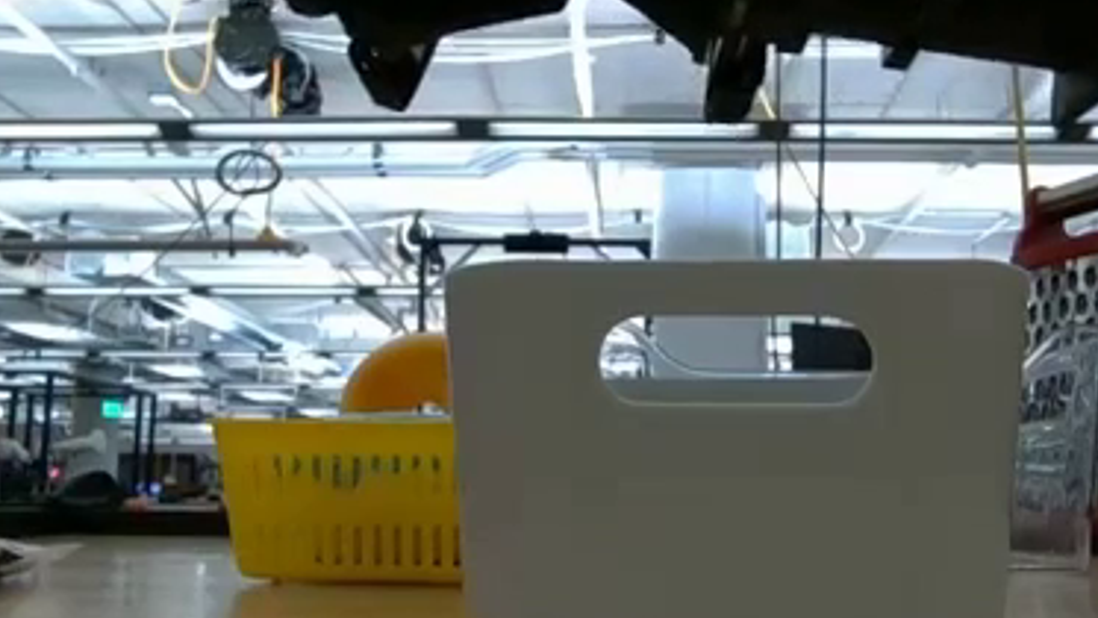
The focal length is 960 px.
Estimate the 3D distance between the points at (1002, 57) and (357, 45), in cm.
25.8
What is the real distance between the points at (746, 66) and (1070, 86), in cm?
12.7
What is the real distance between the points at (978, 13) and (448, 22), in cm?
19.0
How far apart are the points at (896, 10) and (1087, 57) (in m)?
0.070
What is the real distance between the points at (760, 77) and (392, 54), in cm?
14.9
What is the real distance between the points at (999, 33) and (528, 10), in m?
0.169
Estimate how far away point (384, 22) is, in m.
0.361
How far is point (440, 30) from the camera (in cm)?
36.4
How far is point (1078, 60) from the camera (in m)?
0.347
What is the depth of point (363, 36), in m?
0.390
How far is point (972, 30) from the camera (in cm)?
34.2
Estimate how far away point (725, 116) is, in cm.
41.9
